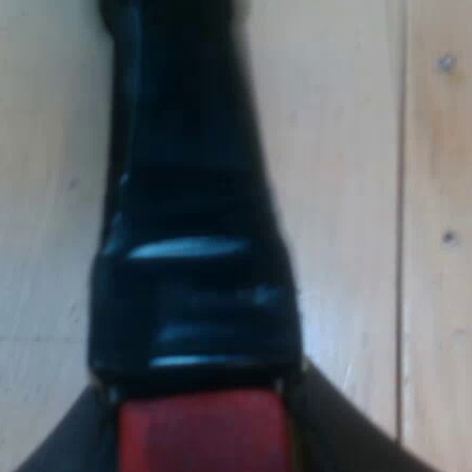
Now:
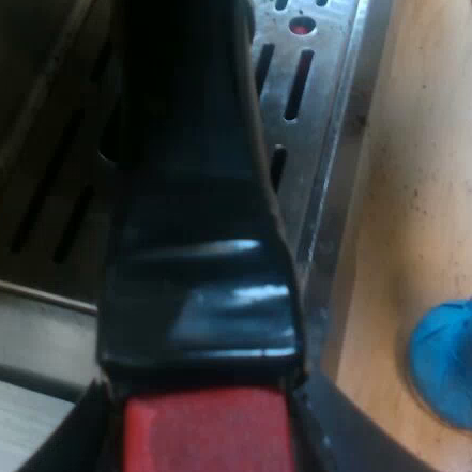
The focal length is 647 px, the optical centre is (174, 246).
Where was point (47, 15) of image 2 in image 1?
out of view
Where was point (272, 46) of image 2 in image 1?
out of view
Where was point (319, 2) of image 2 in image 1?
out of view
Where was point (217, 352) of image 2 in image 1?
moved
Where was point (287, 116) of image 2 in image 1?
out of view
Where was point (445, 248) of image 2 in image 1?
out of view
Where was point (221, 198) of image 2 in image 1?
moved
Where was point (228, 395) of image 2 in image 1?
moved
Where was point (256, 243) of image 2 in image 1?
moved
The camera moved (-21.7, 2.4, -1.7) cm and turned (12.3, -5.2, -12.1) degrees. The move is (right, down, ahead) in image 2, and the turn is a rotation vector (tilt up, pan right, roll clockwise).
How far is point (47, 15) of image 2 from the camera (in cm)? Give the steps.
Same point in image 1: out of view, so can't triangulate
Depth ~ 25.2 cm
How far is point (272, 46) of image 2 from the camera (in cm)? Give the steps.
Same point in image 1: out of view, so can't triangulate
Depth ~ 26.3 cm
